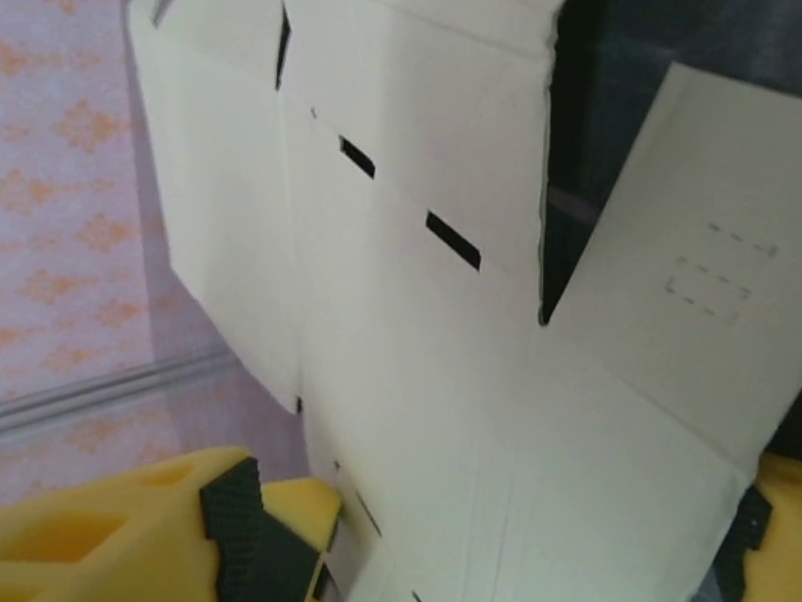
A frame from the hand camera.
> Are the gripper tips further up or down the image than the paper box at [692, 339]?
down
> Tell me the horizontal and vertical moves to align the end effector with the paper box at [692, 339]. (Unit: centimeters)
2.8 cm right / 2.7 cm up
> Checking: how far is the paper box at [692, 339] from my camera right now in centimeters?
7.9 cm
